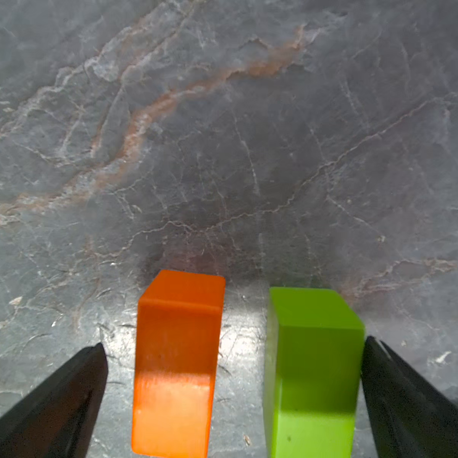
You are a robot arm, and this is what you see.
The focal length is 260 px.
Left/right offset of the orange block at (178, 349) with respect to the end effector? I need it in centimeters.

left: 2.2 cm

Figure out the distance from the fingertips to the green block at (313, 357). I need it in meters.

0.027 m

